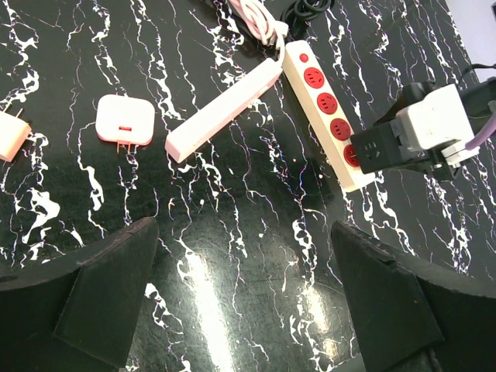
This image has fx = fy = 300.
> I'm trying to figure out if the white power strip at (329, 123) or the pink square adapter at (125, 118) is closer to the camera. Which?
pink square adapter
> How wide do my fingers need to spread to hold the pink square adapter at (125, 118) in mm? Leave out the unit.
63
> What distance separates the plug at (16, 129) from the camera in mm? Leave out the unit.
312
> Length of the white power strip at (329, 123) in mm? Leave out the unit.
246
